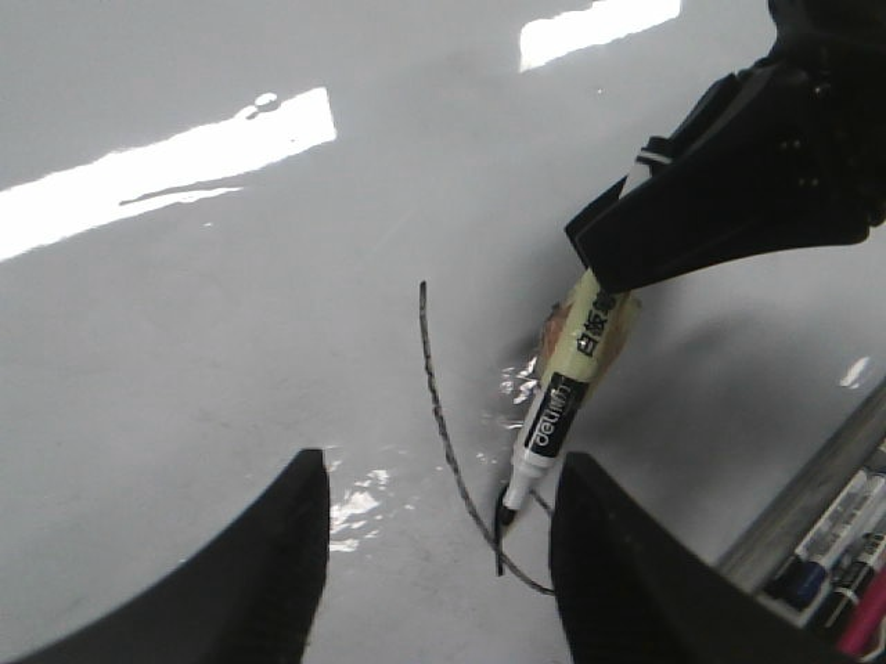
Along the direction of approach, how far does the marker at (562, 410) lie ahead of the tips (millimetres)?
~98 mm
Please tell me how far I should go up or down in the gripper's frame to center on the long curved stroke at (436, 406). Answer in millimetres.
down by 47 mm
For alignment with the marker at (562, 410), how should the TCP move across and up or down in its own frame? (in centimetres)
right by 4.0 cm / down by 3.8 cm
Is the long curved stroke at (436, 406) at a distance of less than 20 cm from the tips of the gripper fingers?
yes
